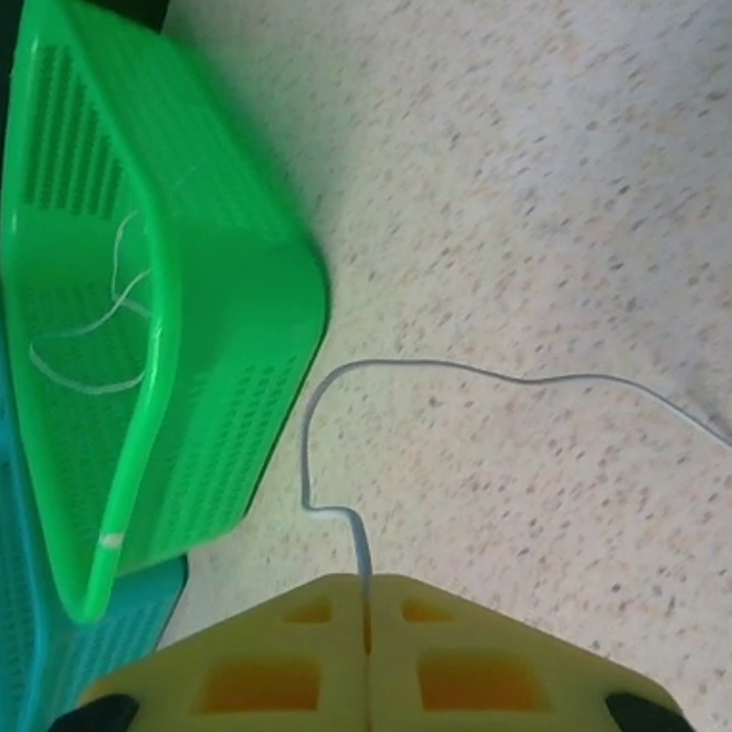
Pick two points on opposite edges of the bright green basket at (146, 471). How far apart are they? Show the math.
True span ~ 32.2 cm
Edge pixels: (130, 23), (195, 544)
Span in the image = sqrt((195 - 130)**2 + (544 - 23)**2) = 525 px
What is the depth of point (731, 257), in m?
0.19
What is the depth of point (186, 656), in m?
0.07
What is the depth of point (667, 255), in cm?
20.9
